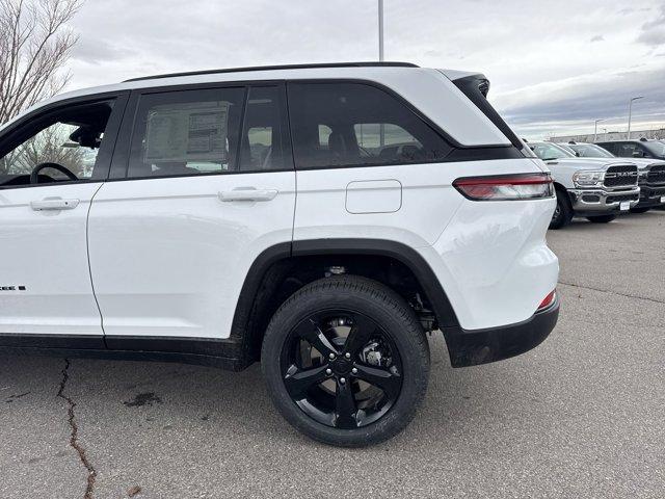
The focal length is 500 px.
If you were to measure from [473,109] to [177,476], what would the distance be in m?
2.26

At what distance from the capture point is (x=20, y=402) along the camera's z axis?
10.3 feet

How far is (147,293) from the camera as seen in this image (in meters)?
2.66

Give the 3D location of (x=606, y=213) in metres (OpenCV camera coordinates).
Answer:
(5.34, -0.70, 9.85)

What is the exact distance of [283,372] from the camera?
2572mm

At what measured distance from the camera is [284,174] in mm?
2496

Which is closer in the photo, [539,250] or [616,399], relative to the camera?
[539,250]

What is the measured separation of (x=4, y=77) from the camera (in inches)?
316

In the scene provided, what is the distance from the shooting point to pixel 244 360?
2664 mm

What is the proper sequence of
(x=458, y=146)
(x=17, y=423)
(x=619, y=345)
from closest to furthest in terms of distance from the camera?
(x=458, y=146), (x=17, y=423), (x=619, y=345)

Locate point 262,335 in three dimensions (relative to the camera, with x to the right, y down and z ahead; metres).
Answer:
(-0.39, 0.48, 2.80)

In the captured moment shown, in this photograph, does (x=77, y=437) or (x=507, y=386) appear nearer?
(x=77, y=437)

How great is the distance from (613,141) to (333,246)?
14.1 meters

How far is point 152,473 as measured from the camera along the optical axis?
94.6 inches

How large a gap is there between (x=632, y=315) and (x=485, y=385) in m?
2.19

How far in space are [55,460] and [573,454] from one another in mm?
2560

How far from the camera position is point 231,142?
2623 millimetres

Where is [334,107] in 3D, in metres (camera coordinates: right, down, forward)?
(0.01, -0.73, 2.60)

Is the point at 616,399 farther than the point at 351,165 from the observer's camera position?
Yes

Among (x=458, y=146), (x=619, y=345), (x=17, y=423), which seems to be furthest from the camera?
(x=619, y=345)

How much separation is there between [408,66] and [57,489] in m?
2.63

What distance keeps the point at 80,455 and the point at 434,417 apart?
189 cm

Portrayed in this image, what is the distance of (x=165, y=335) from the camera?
2686mm
